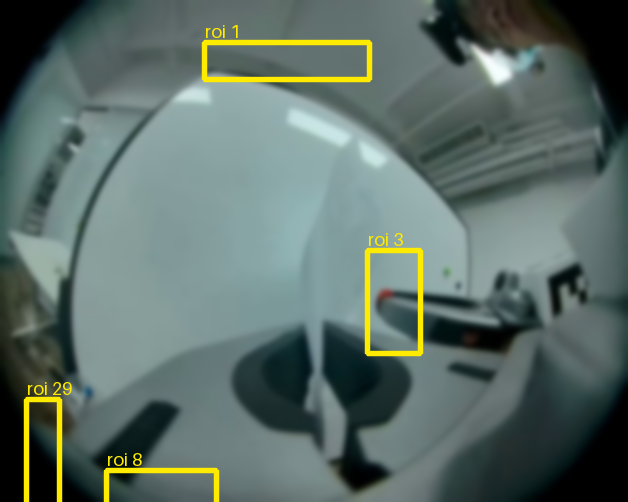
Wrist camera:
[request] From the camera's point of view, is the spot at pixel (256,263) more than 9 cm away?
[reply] Yes.
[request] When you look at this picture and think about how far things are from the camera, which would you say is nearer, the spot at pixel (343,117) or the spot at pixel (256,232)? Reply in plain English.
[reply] The spot at pixel (256,232), I think.
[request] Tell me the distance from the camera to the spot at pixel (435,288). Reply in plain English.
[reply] It's roughly 34.2 cm from the lens.
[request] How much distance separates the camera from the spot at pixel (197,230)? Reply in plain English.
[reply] Estimated at 15.8 cm.
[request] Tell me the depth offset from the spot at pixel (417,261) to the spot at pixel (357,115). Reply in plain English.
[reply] Roughly 121.1 cm.
